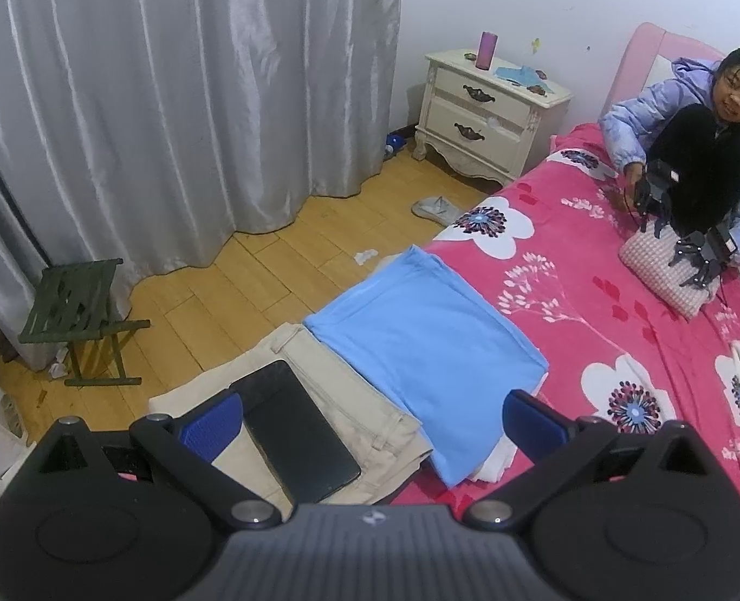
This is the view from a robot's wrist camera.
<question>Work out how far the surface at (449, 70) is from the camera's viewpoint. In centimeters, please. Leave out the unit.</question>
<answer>154.4</answer>
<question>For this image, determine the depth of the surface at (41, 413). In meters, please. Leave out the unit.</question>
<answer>0.953</answer>
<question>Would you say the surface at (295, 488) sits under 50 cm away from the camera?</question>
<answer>Yes.</answer>
